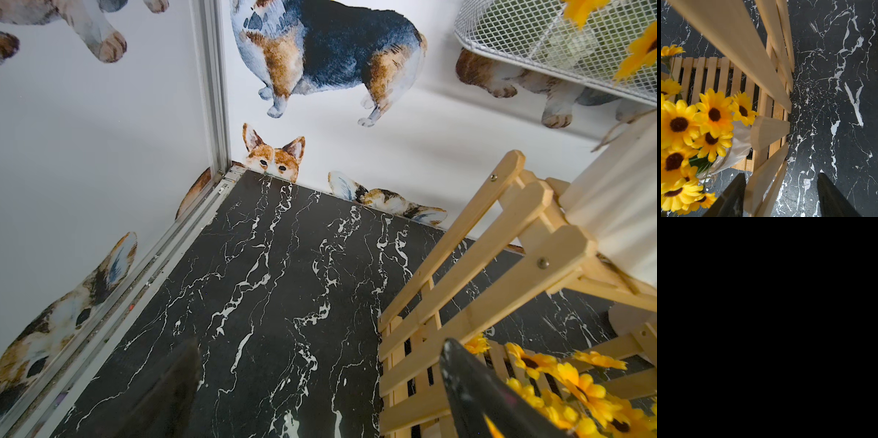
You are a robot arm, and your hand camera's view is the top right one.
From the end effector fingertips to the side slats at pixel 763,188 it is 1.9 cm.
